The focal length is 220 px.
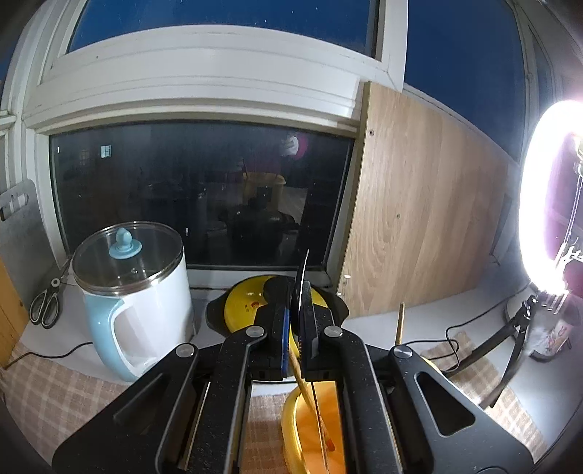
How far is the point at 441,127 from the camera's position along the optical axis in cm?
31.9

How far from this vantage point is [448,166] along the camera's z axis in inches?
13.74

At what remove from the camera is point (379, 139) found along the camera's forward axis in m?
0.30

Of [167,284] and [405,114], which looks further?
[405,114]

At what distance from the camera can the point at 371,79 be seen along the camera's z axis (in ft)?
0.95

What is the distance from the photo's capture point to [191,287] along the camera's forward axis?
40.3 cm

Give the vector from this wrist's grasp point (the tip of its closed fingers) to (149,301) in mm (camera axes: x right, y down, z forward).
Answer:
(-158, 43, 72)

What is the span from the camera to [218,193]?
0.38m

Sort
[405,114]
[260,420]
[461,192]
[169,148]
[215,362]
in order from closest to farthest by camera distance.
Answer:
[215,362], [260,420], [405,114], [169,148], [461,192]

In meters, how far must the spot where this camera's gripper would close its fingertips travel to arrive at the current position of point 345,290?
0.27

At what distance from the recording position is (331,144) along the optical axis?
38.5 cm

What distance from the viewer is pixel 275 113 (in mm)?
301

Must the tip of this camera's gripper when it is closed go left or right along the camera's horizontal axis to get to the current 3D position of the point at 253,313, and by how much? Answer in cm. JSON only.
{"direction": "left", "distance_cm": 4.7}

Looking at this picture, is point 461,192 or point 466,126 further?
point 466,126

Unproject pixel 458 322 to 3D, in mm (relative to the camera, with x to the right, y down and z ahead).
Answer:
(402, 221, 398)

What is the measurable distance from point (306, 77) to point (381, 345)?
0.45 meters

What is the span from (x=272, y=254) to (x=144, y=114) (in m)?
0.36

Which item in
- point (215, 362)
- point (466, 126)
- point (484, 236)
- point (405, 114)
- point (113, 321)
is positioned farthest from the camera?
point (484, 236)

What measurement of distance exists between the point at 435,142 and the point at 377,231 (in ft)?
0.67

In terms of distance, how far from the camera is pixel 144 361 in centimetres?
21.1

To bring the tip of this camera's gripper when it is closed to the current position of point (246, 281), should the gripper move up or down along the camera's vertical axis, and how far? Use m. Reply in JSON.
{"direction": "down", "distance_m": 0.040}

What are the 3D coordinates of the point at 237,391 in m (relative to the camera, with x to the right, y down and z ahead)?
(-0.015, 0.044, 0.049)

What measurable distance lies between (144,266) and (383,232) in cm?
35.3

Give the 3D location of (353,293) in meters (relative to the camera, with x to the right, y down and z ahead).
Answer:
(0.111, 0.112, 0.383)

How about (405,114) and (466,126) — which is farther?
(466,126)

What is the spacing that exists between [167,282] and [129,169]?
244 millimetres

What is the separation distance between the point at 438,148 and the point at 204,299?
0.52 meters
